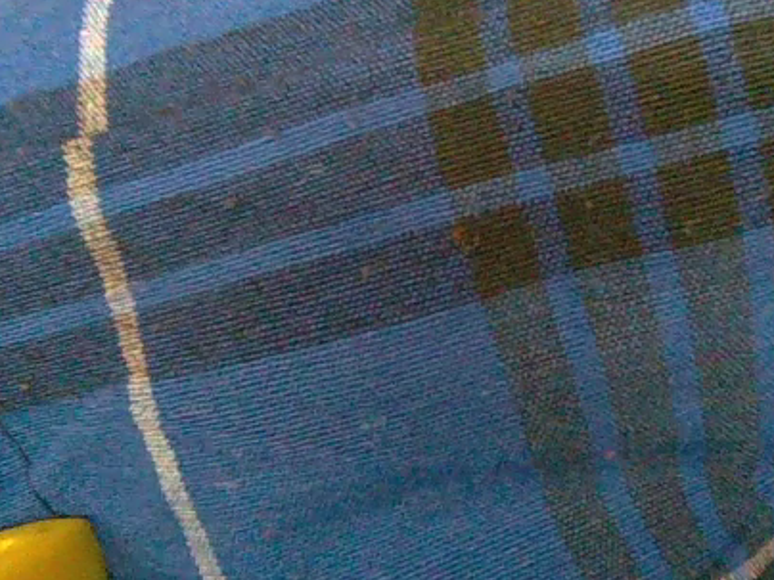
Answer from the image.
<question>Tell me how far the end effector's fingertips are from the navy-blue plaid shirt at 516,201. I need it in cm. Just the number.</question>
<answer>4.4</answer>
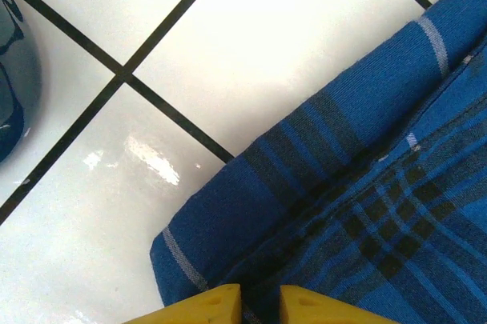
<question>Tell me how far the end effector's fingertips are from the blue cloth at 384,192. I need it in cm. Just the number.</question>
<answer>5.7</answer>
